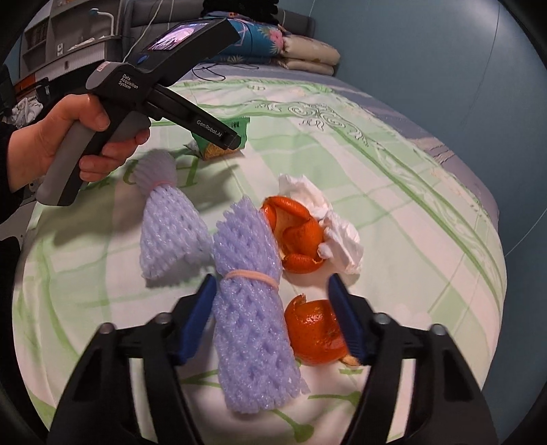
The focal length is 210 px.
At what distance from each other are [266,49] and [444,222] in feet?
4.876

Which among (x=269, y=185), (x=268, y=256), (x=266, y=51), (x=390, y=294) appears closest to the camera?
(x=268, y=256)

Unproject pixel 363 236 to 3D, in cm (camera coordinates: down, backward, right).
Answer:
(1.6, -22.6, 10.3)

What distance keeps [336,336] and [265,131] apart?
33.8cm

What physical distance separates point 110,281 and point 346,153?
392 millimetres

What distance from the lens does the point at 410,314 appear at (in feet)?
0.521

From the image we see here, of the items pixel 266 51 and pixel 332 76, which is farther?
pixel 332 76

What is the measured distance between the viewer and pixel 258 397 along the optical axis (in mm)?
71

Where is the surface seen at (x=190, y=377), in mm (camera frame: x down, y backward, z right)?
(99, -99, -53)

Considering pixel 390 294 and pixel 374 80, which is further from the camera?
pixel 374 80

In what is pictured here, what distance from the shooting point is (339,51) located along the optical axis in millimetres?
1436

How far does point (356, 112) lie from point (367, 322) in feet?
2.289

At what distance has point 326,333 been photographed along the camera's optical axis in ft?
0.382

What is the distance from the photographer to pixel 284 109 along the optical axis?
0.457 m

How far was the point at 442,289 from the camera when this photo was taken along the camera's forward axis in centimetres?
17.9

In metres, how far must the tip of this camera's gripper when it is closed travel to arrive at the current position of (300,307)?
0.025

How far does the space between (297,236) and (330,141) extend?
0.915ft

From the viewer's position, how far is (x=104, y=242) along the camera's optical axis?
147 mm

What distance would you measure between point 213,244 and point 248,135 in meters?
0.256

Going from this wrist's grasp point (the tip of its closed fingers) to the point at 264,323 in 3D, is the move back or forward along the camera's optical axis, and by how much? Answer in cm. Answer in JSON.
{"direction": "back", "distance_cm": 3.7}

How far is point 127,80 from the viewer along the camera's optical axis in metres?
0.089

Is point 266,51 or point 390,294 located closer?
point 390,294

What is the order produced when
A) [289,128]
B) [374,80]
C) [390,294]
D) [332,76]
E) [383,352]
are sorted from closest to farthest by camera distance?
[383,352] → [390,294] → [289,128] → [374,80] → [332,76]

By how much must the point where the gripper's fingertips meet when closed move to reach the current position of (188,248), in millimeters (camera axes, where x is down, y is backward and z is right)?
(-20, 0, -57)

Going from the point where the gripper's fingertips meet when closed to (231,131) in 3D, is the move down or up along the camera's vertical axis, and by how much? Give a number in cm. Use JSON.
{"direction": "up", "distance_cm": 11.9}

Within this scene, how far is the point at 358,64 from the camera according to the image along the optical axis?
136.1cm

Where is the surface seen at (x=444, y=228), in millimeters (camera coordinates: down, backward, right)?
(10, -257, 277)
